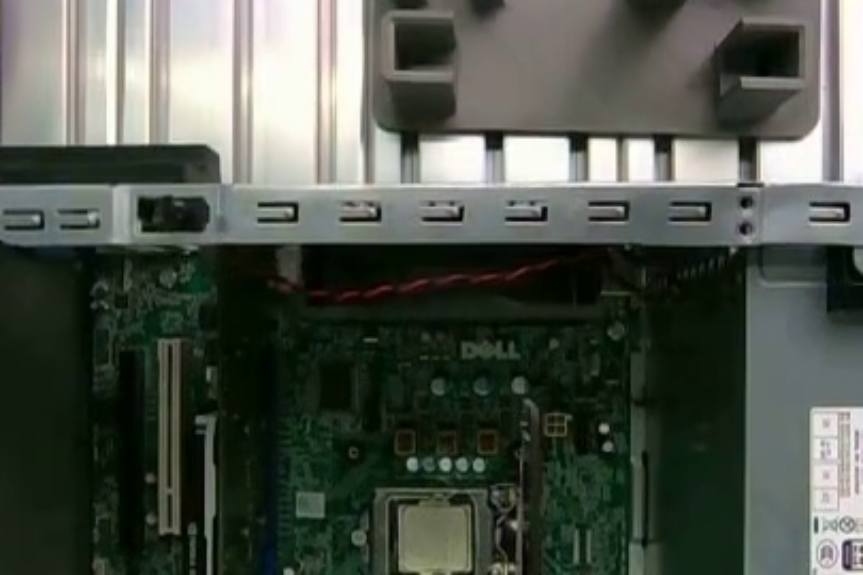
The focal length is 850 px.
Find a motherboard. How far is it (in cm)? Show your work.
Position in the image: (324, 529)
Edge pixels: (93, 528), (627, 537)
Apparent size = √((627 − 93)² + (537 − 528)²) = 534 px
True size ≈ 24.2 cm
Depth = focal length × true size / apparent size = 850 × 24.2 / 534 = 38.5 cm
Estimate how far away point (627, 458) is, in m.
0.38
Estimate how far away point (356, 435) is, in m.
0.38
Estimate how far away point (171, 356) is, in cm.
36.6
